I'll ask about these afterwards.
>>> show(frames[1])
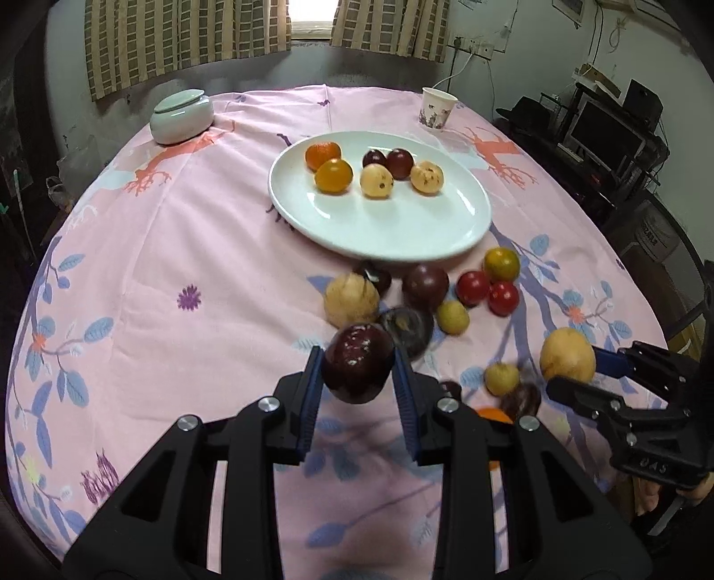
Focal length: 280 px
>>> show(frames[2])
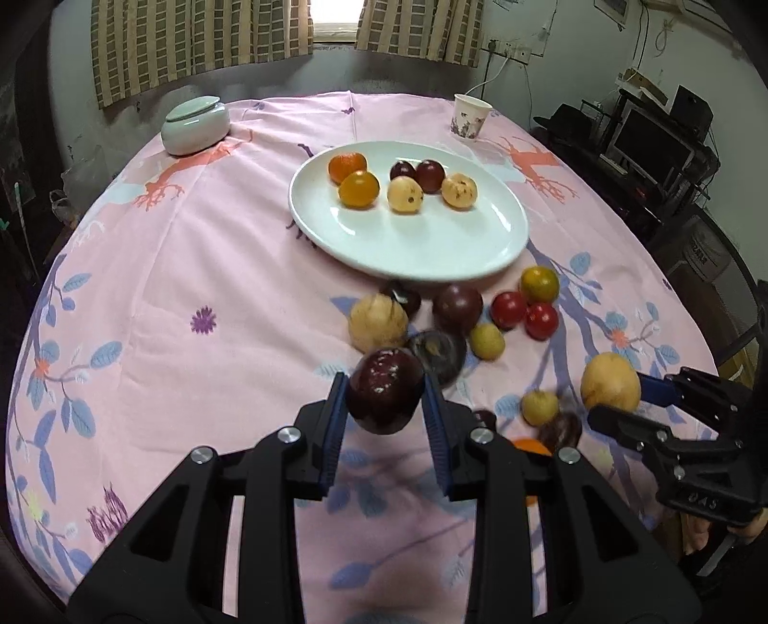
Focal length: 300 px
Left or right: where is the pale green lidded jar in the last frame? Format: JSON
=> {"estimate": "left"}
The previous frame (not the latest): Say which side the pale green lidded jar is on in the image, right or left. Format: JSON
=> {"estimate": "left"}
